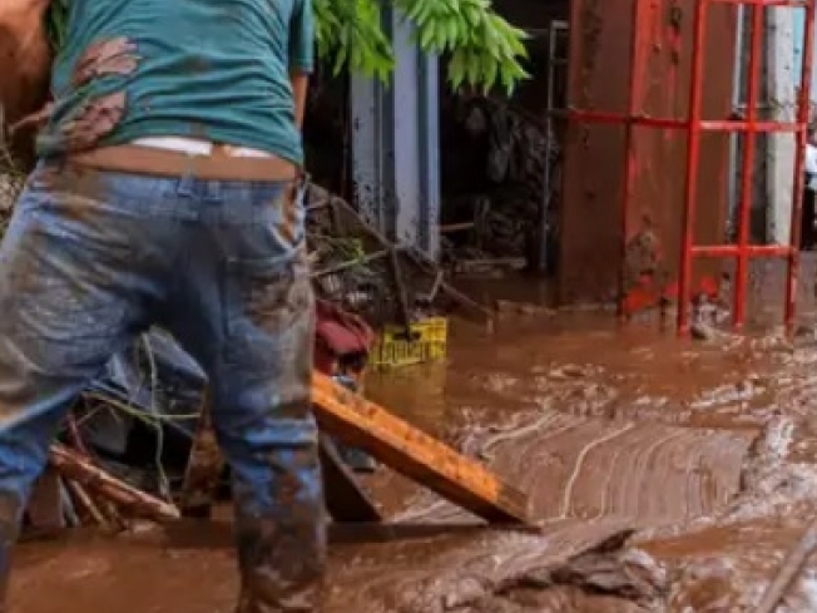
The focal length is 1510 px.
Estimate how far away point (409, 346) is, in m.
7.03
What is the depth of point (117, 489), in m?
4.25
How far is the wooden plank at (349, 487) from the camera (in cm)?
406.6
